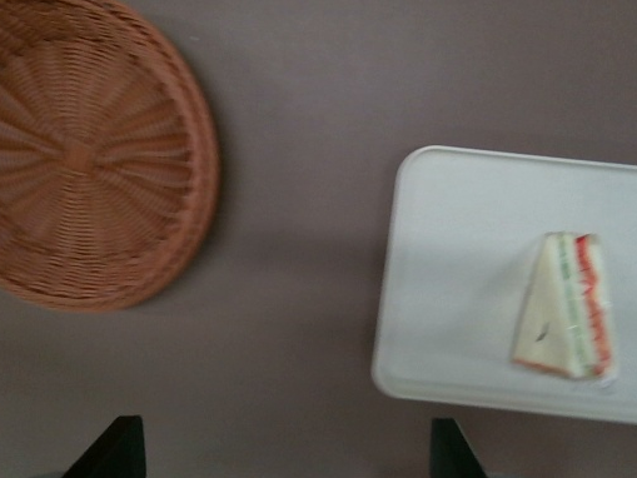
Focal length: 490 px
Question: How far does the spot at (588, 424) sit from the spot at (137, 213)?
a: 294 millimetres b: 529 millimetres
Answer: b: 529 millimetres

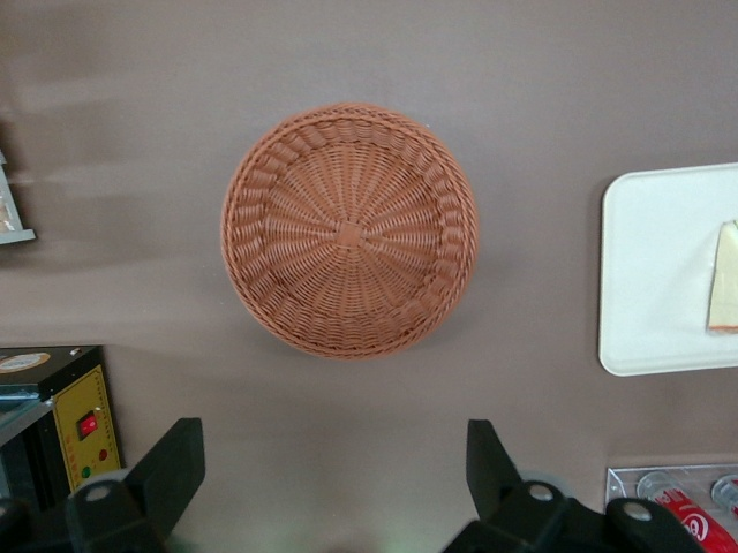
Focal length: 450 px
Question: How far does the spot at (23, 114) sit from the spot at (649, 258)?
a: 322 millimetres b: 206 millimetres c: 790 millimetres d: 504 millimetres
Answer: c: 790 millimetres

